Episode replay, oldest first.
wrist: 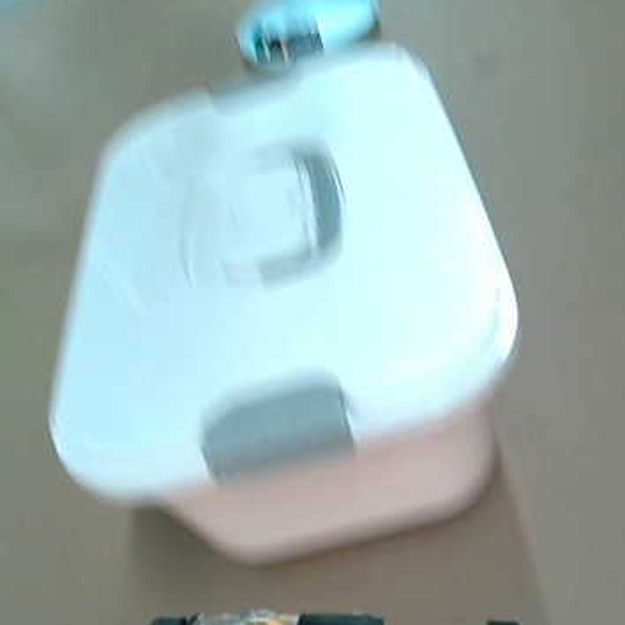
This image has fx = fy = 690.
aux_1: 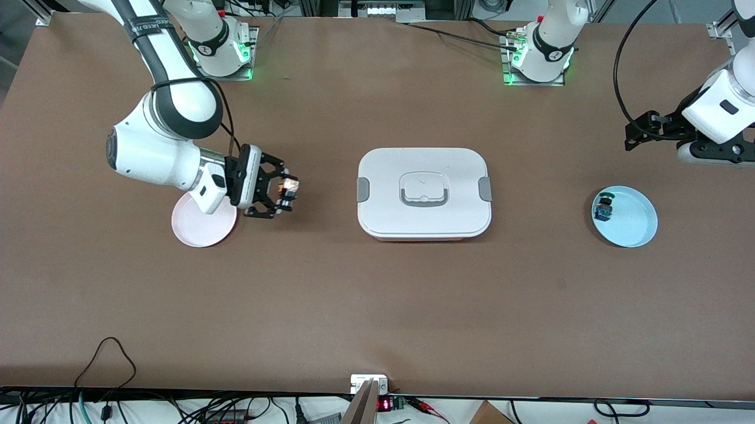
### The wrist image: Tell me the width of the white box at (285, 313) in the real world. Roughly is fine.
about 229 millimetres

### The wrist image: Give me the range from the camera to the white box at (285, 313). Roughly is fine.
about 339 millimetres

